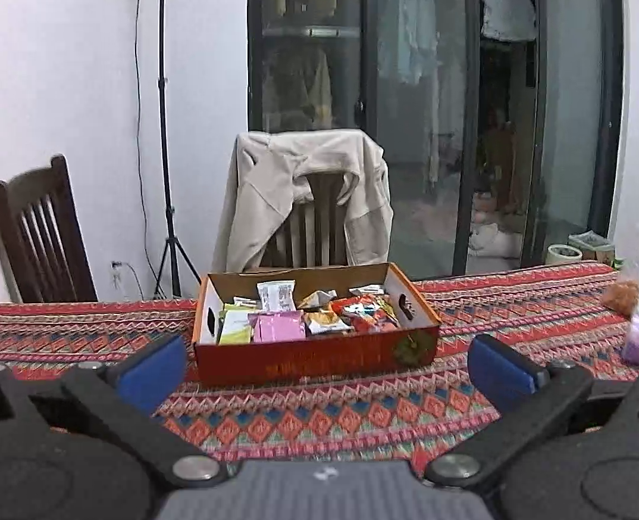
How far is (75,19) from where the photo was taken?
1.10m

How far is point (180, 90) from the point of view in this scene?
5.699ft

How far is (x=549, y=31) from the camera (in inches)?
81.28

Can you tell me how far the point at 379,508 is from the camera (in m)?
0.05

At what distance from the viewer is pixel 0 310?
70.2 centimetres

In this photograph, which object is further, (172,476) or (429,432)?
(429,432)

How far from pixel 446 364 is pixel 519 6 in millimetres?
3018

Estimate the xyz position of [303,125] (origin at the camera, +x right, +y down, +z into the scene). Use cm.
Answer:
(-8.3, -66.5, 213.6)

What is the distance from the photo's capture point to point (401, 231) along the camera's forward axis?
2408 millimetres

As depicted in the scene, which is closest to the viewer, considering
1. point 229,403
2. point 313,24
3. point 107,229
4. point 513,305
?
point 229,403

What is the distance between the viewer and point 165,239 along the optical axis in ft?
6.36

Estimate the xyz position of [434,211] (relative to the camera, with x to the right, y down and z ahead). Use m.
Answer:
(0.636, -0.262, 2.391)

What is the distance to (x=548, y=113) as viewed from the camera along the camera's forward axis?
2.25m

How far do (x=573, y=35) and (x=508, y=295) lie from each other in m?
2.23

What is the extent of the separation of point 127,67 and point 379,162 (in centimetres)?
106.8

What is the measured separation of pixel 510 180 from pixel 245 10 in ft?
6.77

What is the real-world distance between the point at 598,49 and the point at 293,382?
109.14 inches

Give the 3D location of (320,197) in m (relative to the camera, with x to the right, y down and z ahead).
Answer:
(0.003, -0.204, 1.442)

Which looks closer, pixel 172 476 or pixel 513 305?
pixel 172 476

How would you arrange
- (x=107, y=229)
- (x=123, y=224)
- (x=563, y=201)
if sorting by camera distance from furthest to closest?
(x=563, y=201), (x=123, y=224), (x=107, y=229)

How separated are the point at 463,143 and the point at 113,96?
1.75m

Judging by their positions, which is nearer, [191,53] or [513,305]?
[513,305]

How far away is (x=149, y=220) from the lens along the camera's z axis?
6.125ft
